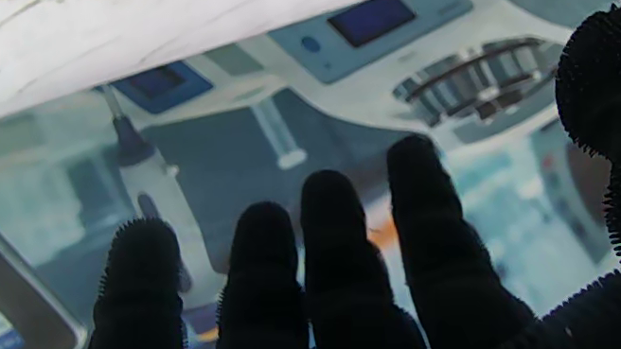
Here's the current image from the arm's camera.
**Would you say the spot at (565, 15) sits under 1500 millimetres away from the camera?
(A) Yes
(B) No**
A

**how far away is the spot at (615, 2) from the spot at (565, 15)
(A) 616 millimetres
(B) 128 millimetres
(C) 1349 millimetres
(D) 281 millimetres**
B

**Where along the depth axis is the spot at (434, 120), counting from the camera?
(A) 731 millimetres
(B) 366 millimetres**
A

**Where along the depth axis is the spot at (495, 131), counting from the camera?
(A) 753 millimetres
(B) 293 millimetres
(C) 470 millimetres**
A

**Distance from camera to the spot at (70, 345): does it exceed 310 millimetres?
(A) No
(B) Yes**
B

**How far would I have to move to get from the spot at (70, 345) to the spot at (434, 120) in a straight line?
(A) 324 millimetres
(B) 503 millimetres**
B

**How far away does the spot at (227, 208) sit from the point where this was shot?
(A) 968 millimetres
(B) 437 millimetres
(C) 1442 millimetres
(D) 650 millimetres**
D

